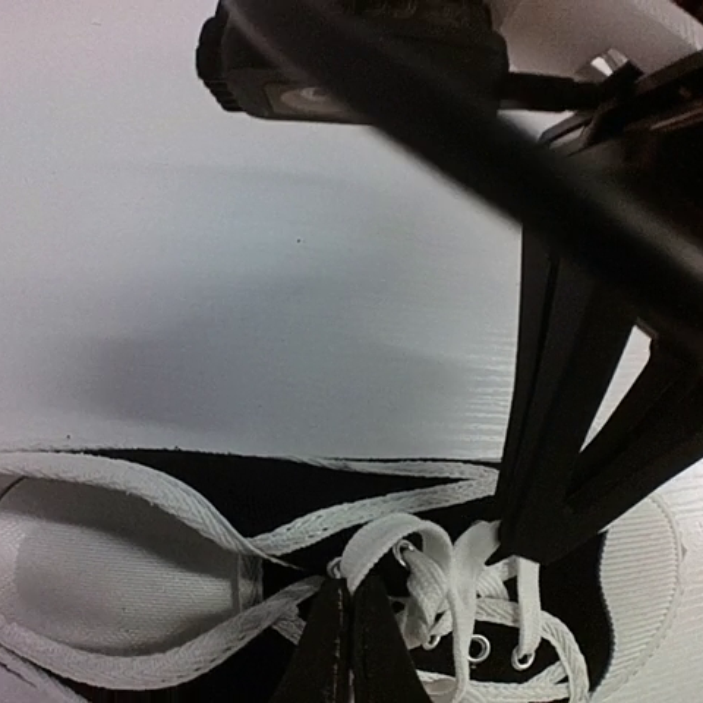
Please estimate how far the shoe lies ahead of the gripper tips along its pointing axis. Reply in plain English.
Estimated 0.021 m.
Is the shoe located on the left relative to the gripper in this image? (yes/no)
yes
